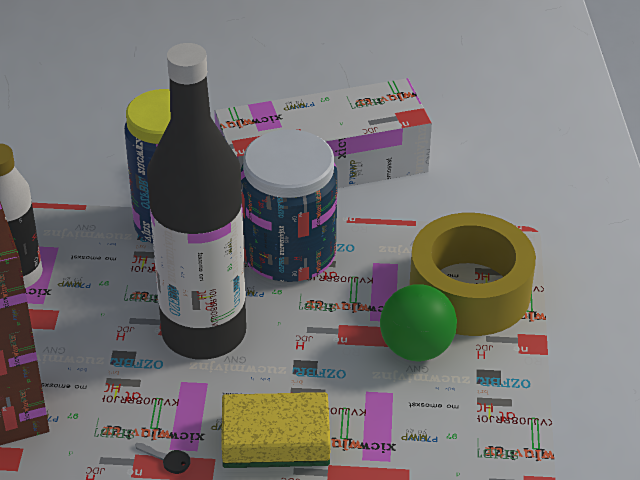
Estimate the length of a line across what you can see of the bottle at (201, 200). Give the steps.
Real size ≈ 7.4 cm
Endpoints: (150, 203), (241, 199)
Size in pixels = √((241 - 150)² + (203 - 199)²) = 91 px
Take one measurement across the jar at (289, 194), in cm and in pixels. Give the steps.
Real size ≈ 13.9 cm
Endpoints: (289, 129), (289, 281)
Size in pixels = 281 - 129 = 152 px
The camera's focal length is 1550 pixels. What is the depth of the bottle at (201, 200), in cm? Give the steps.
Distance = focal length × real size / size in pixels = 1550 × 7.4 / 91 = 126.0 cm
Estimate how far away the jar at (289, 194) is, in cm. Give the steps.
Distance = focal length × real size / size in pixels = 1550 × 13.9 / 152 = 141.7 cm
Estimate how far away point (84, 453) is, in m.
1.28
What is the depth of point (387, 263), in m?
1.45
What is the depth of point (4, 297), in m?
1.18
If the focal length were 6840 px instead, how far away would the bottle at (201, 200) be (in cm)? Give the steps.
Distance = focal length × real size / size in pixels = 6840 × 7.4 / 91 = 556.2 cm
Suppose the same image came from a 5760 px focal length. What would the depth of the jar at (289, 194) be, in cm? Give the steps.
Distance = focal length × real size / size in pixels = 5760 × 13.9 / 152 = 526.7 cm
